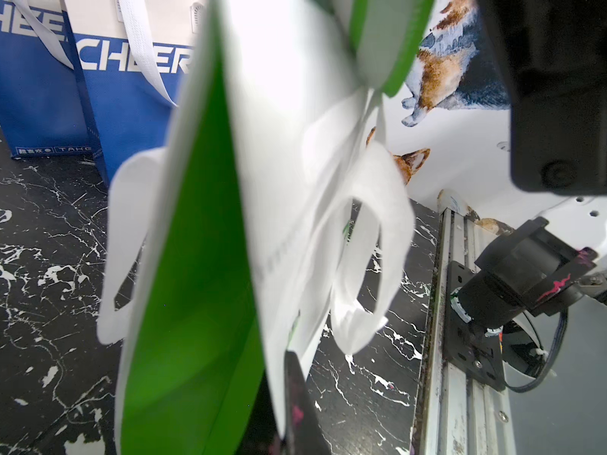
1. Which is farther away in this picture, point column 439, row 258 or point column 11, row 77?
point column 439, row 258
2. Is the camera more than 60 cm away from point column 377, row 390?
no
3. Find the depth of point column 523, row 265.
~30.0 cm
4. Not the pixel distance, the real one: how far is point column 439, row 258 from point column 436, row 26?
~42.0 cm
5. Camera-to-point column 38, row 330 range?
~21.2 cm
